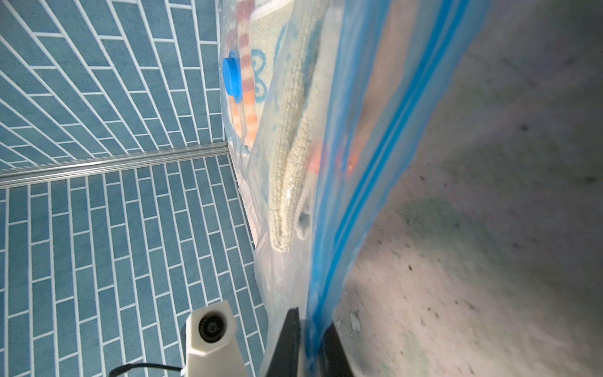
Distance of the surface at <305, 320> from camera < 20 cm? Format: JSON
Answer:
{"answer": true}
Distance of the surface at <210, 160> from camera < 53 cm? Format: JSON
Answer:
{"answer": false}
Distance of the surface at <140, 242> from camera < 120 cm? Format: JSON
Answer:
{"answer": true}
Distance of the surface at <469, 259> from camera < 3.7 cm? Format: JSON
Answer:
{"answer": false}
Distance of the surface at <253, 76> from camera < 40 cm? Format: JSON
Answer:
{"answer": true}
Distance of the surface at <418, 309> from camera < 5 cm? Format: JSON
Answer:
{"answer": false}
